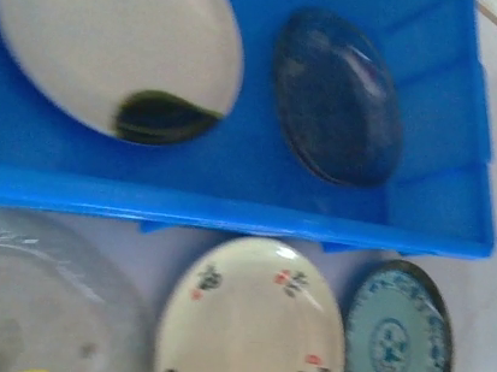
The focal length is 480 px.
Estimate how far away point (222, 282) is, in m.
0.316
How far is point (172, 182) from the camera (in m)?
0.302
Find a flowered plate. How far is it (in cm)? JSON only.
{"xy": [249, 352], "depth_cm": 32.3}
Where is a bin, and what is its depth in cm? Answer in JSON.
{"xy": [445, 188], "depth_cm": 39.1}
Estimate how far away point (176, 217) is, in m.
0.200
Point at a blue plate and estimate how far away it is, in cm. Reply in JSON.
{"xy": [400, 350], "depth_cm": 42.1}
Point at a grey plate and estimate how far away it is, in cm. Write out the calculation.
Location: (337, 98)
Edges: (326, 10), (346, 184)
Size in the image = sqrt((346 - 326)^2 + (184 - 10)^2) = 175 px
Physical size: about 14.4 cm
Distance from the camera = focal length * physical size / size in the image = 480 * 14.4 / 175 = 39.5 cm
